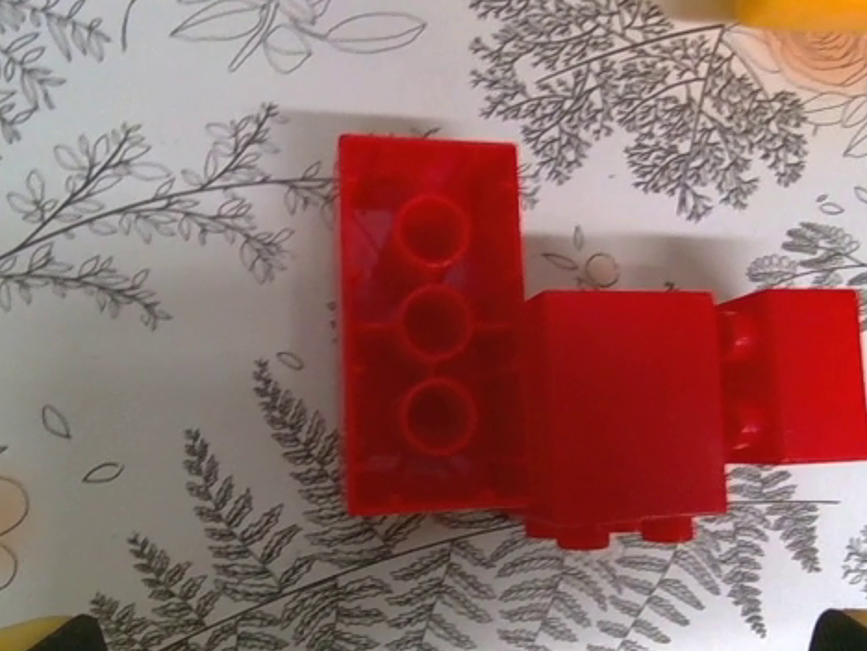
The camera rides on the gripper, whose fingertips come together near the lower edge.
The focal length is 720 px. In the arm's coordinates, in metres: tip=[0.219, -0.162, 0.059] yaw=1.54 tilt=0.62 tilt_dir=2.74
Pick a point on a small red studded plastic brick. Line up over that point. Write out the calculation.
Small red studded plastic brick: pixel (430, 288)
Where the gripper would land: (394, 590)
Offset right in the image ~ 0.002 m
Offset up in the image ~ 0.054 m
Image right, in the arm's axes = (cos(yaw), sin(yaw)) = (cos(1.54), sin(1.54)) = (0.031, 1.000)
Image up, in the arm's axes = (-sin(yaw), cos(yaw)) = (-1.000, 0.031)
Move = offset right * image right + offset up * image up = 0.002 * (0.031, 1.000) + 0.054 * (-1.000, 0.031) = (-0.054, 0.004) m
New position = tip + move = (0.219, -0.162) + (-0.054, 0.004) = (0.165, -0.158) m
Length of the move = sqrt((-0.054)**2 + 0.004**2) = 0.054 m
Lined up already (within 0.02 m)? 0.054 >= 0.02, so no
